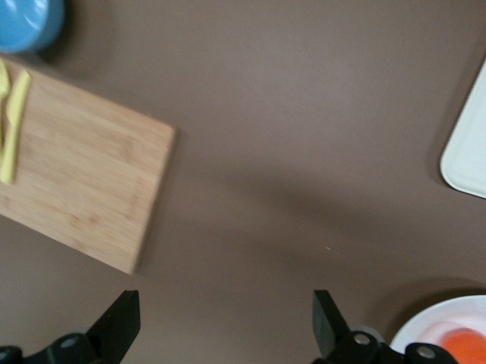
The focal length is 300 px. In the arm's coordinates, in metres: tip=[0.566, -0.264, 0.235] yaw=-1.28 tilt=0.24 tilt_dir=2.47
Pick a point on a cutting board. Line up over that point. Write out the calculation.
Cutting board: pixel (93, 155)
Going straight down, the gripper lands at: (273, 191)
Offset right in the picture ≈ -0.259 m
Offset up in the picture ≈ 0.048 m
Picture right, in the arm's axes = (cos(yaw), sin(yaw)) = (cos(-1.28), sin(-1.28)) = (0.287, -0.958)
Picture up, in the arm's axes = (-sin(yaw), cos(yaw)) = (0.958, 0.287)
Move = offset right × picture right + offset up × picture up = -0.259 × (0.287, -0.958) + 0.048 × (0.958, 0.287) = (-0.028, 0.262) m
Goal = tip + move = (0.566, -0.264) + (-0.028, 0.262) = (0.538, -0.002) m
Distance to move = √((-0.028)² + 0.262²) = 0.263 m
Lined up before moving (within 0.02 m)? 0.263 ≥ 0.02, so no
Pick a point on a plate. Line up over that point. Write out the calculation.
Plate: pixel (461, 312)
Going straight down, the gripper lands at: (273, 191)
Offset right in the picture ≈ 0.238 m
Offset up in the picture ≈ -0.143 m
Picture right, in the arm's axes = (cos(yaw), sin(yaw)) = (cos(-1.28), sin(-1.28)) = (0.287, -0.958)
Picture up, in the arm's axes = (-sin(yaw), cos(yaw)) = (0.958, 0.287)
Move = offset right × picture right + offset up × picture up = 0.238 × (0.287, -0.958) + (-0.143) × (0.958, 0.287) = (-0.069, -0.269) m
Goal = tip + move = (0.566, -0.264) + (-0.069, -0.269) = (0.497, -0.533) m
Distance to move = √((-0.069)² + (-0.269)²) = 0.278 m
Lined up before moving (within 0.02 m)? 0.278 ≥ 0.02, so no
